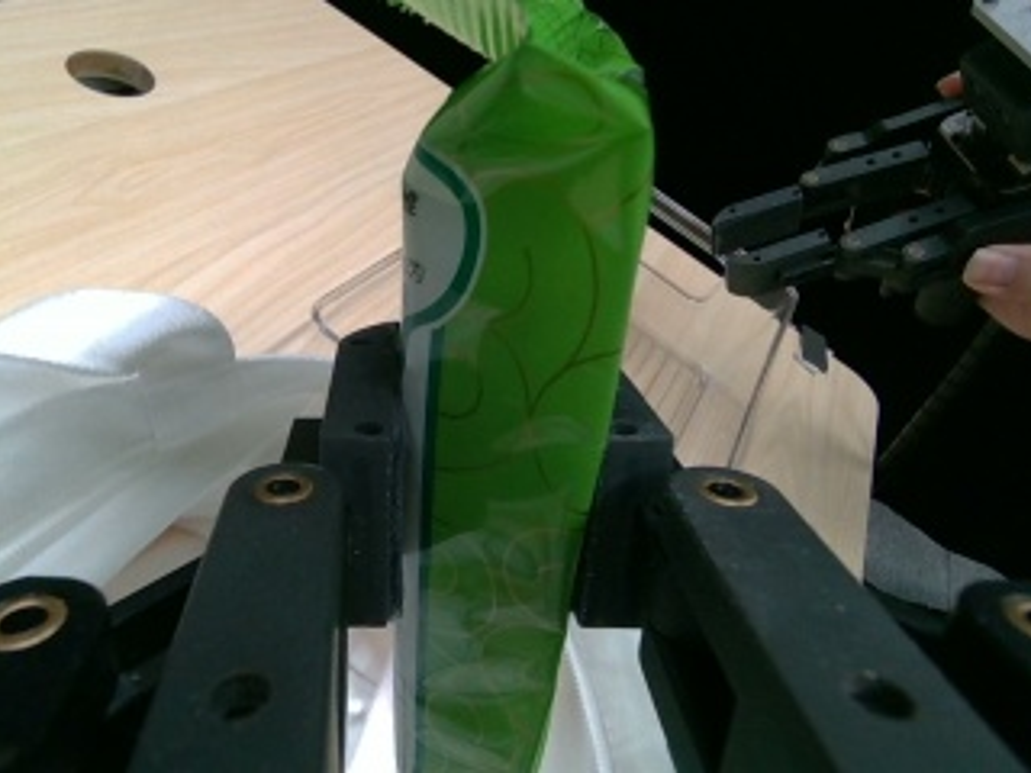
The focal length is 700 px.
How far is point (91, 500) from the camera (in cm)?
17.7
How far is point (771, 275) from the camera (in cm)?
29.3
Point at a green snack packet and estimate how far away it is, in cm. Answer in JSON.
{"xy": [529, 162], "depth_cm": 6.5}
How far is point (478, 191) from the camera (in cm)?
6.7
